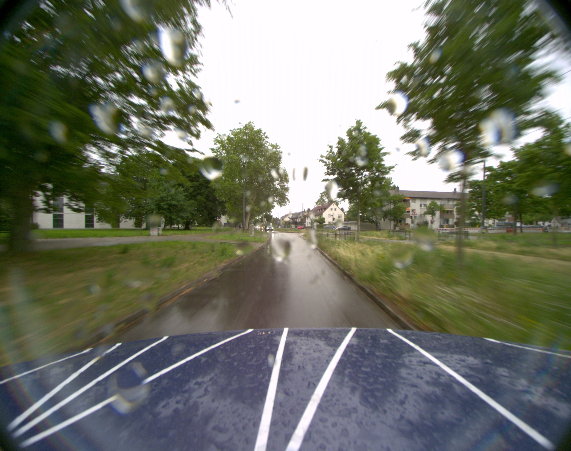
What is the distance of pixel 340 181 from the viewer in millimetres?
10186

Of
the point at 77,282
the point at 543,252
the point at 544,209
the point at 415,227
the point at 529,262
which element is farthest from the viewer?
the point at 415,227

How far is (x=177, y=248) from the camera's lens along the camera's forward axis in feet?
35.7

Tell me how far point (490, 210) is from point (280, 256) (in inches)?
1410

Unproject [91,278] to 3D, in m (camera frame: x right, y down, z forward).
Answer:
(-4.94, 1.28, 5.07)

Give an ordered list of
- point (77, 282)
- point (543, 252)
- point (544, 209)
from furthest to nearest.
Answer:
point (544, 209), point (543, 252), point (77, 282)

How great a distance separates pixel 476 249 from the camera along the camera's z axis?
12.3 m

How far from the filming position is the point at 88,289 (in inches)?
176

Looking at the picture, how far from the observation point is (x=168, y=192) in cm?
2915

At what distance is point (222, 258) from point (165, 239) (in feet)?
32.6

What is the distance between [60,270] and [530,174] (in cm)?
1963

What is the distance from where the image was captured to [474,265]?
4.73 meters

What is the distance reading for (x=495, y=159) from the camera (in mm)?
5015

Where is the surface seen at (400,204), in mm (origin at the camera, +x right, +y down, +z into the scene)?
(24356, -4928, 42947)

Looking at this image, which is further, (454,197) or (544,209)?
(454,197)

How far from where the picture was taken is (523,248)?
10.8m

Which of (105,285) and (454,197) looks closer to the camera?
(105,285)

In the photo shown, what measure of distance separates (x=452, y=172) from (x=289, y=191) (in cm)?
3830

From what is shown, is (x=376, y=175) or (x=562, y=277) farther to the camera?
(x=376, y=175)

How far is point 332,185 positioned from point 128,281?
9617 mm

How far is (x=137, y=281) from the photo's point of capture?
17.1 ft

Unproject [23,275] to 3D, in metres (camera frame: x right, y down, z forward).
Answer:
(-6.22, 1.12, 4.75)

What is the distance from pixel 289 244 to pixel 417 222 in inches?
1970
